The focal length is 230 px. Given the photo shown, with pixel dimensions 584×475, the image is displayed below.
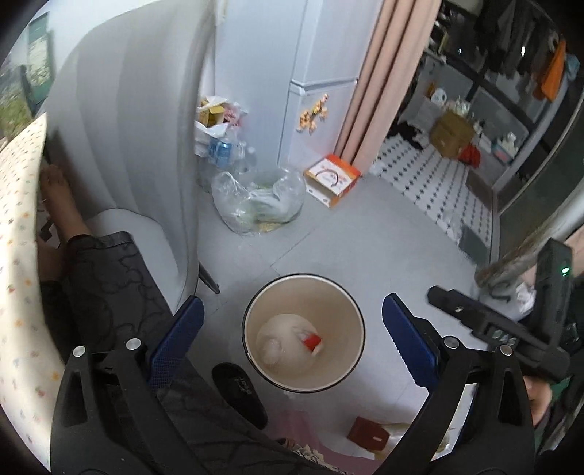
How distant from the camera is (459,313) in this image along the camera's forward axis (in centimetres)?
13.9

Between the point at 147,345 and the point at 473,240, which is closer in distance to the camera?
the point at 147,345

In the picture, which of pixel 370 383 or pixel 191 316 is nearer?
pixel 191 316

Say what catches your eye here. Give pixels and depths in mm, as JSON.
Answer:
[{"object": "black slipper", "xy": [238, 389], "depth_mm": 573}]

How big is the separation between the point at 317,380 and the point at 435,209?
4.530 feet

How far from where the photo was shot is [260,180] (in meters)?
0.843

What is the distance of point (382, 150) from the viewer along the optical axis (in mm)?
1563

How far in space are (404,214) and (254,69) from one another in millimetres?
1101

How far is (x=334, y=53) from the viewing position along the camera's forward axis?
604mm

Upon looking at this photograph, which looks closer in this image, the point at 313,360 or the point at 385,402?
the point at 313,360

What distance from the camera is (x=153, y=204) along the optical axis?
15.53 inches

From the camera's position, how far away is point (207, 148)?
32.69 inches

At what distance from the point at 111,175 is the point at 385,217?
1.222 m

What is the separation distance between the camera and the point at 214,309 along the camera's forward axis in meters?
0.773

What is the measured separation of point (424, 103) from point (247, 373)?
111.08 inches

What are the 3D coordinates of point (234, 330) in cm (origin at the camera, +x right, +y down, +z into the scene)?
(-20.7, 35.0, 74.8)

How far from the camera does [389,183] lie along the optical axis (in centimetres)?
134.3

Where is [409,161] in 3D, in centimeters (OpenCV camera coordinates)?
(95.1, -58.5, 157.1)
